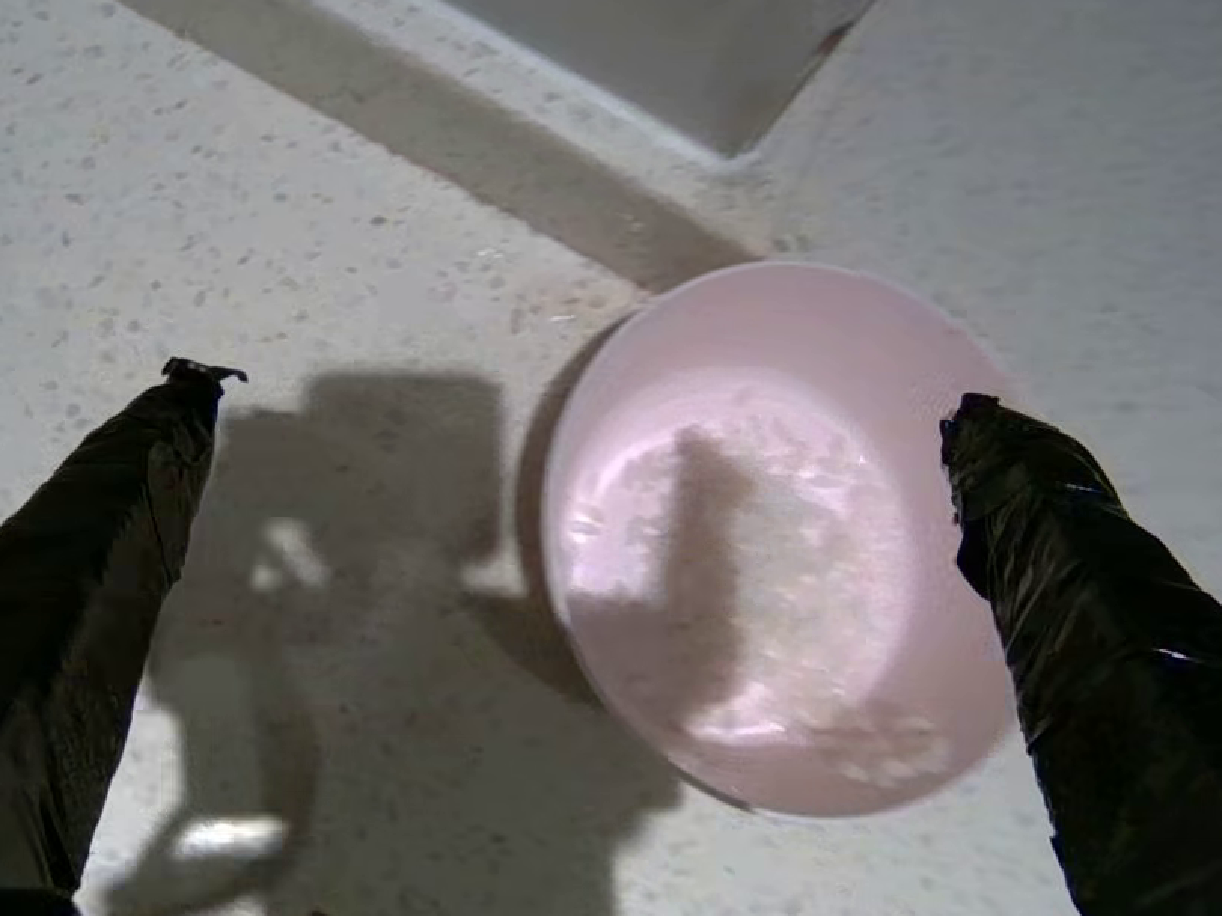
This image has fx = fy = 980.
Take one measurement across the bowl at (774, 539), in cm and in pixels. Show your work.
True span ~ 12.8 cm
Edge pixels: (770, 262), (778, 811)
Apparent span = sqrt((778 - 770)**2 + (811 - 262)**2) = 549 px
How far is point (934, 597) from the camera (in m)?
0.253
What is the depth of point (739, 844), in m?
0.257
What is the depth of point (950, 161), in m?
0.322
